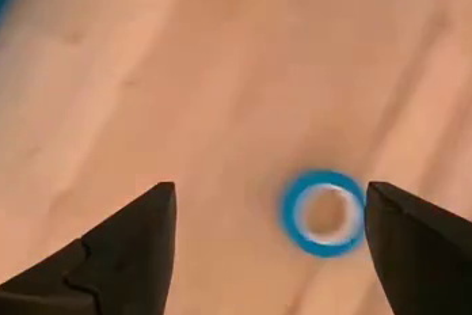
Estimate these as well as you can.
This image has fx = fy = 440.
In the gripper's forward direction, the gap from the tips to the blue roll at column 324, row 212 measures 191 millimetres.
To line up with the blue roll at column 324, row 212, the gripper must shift right.
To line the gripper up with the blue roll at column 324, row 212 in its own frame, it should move 64 millimetres right and 124 millimetres down.
